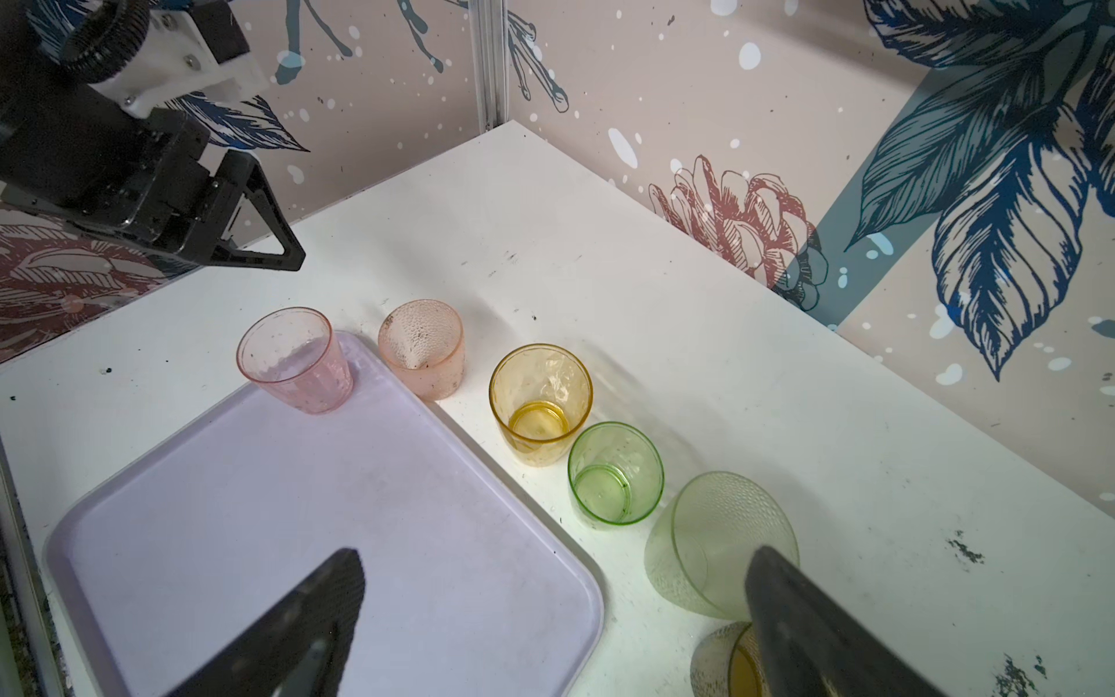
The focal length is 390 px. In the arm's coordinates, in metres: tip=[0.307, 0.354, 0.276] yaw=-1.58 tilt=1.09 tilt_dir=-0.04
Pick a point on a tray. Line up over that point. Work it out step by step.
Tray: pixel (191, 541)
Going straight down, the gripper lands at: (535, 619)
Error right in the picture ≈ -0.280 m
Error up in the picture ≈ 0.052 m
Picture right, in the arm's axes = (cos(yaw), sin(yaw)) = (cos(-1.58), sin(-1.58)) = (-0.009, -1.000)
Picture up, in the arm's axes = (-sin(yaw), cos(yaw)) = (1.000, -0.009)
Move = error right × picture right + error up × picture up = -0.280 × (-0.009, -1.000) + 0.052 × (1.000, -0.009) = (0.055, 0.280) m
Goal = tip + move = (0.307, 0.354) + (0.055, 0.280) = (0.362, 0.634) m
Length of the move = √(0.055² + 0.280²) = 0.285 m
Lined up already (within 0.02 m)? 0.285 ≥ 0.02, so no
